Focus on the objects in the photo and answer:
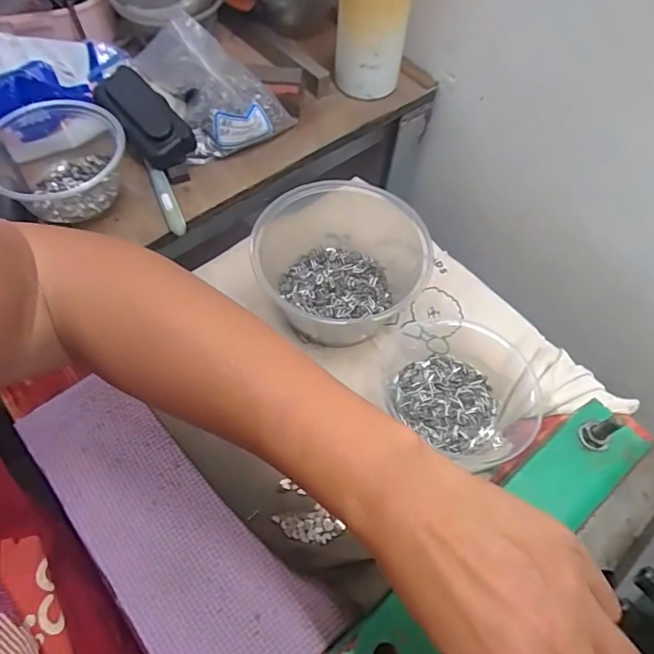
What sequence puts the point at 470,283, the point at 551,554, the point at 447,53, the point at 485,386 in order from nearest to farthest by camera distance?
the point at 551,554
the point at 485,386
the point at 470,283
the point at 447,53

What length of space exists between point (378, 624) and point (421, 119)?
0.529m

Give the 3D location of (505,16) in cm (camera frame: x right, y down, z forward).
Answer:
(18.2, -31.7, 51.3)

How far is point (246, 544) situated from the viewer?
1.172ft

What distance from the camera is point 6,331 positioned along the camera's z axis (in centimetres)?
23.2

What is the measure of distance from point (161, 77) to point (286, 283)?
0.802 feet

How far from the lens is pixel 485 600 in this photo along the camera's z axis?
0.186 m

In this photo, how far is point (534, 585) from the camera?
0.184 metres

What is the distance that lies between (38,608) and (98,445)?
0.369 ft

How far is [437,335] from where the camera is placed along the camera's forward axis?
1.504 ft

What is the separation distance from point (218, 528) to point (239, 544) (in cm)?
1.9

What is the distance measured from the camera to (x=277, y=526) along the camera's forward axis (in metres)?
0.360

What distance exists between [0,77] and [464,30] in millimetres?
453

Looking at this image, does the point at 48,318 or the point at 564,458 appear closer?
the point at 48,318

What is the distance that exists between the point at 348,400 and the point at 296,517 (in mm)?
173

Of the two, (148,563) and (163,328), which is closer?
(163,328)

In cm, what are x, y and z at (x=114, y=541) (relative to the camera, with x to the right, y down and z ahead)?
(-14.9, 15.0, 35.2)

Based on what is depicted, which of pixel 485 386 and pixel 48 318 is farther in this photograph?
pixel 485 386

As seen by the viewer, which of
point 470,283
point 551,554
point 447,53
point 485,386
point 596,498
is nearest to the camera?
point 551,554

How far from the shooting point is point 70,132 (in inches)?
18.67

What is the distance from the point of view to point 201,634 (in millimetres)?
329

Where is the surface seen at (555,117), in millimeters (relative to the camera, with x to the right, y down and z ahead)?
(233, -213, 511)

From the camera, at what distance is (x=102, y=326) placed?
0.230 meters
